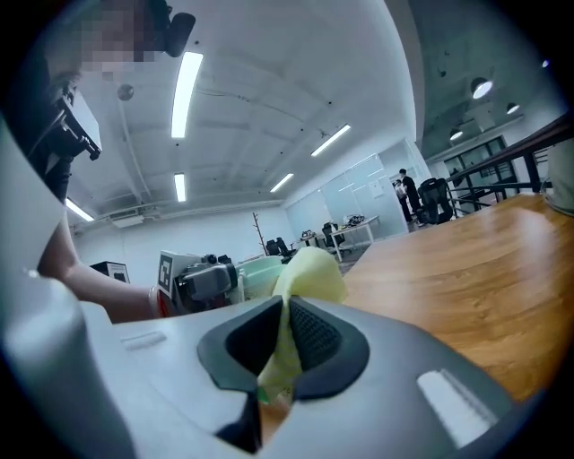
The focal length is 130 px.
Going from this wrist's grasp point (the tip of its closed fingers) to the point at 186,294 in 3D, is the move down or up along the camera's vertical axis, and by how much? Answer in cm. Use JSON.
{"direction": "down", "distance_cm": 3.3}

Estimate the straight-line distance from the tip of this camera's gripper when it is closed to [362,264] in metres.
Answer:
0.559

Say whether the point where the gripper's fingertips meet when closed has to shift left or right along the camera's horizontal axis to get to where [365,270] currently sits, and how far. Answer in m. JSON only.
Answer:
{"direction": "right", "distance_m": 0.315}

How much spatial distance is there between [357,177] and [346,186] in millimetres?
425

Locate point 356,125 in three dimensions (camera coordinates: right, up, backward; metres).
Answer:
(2.063, 3.076, -3.182)

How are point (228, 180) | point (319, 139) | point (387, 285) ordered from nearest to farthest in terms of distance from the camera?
point (387, 285) < point (319, 139) < point (228, 180)

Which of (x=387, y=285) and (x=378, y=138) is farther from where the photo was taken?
(x=378, y=138)

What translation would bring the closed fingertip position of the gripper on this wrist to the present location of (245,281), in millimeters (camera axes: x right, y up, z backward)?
(-40, -6, -40)

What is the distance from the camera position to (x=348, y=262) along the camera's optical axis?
2926 millimetres

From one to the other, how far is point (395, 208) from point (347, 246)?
1805 millimetres

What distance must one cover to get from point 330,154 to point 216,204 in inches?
171.39

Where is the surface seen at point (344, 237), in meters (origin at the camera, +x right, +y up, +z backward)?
(1.856, -0.237, -4.140)

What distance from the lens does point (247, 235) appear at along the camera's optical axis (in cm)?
515.4

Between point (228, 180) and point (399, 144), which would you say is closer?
point (399, 144)

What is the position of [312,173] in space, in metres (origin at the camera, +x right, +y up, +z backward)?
(0.968, 2.114, -4.832)

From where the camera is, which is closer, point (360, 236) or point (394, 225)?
point (394, 225)

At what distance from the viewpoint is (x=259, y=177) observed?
17.336 feet

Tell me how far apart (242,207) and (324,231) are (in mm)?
3317

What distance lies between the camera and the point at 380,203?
132.84 inches

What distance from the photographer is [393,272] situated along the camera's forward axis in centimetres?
36.5

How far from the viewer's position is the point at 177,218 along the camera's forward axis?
12.869 ft

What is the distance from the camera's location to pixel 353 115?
9.791 ft

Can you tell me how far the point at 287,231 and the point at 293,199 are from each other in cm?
144.2

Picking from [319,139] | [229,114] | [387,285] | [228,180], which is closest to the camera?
[387,285]

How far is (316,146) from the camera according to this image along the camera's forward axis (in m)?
4.039

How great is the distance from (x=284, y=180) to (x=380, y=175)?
2947 millimetres

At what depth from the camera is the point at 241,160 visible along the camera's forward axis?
153.22 inches
